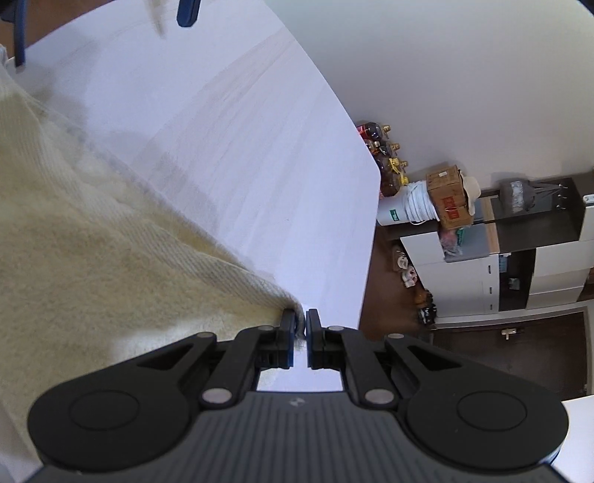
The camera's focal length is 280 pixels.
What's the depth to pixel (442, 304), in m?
2.61 m.
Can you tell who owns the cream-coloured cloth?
No, a photo can't show who owns it.
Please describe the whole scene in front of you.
My black gripper is at the edge of the view, next to a cream-coloured cloth lying on a pale table. The view is tilted, and beyond the table are a plain wall, bottles, a cardboard box, and white and dark cabinets. A dark door and some items on the brown floor can also be seen in the background.
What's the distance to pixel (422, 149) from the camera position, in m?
1.64 m or so.
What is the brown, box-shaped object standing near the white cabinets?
A cardboard box.
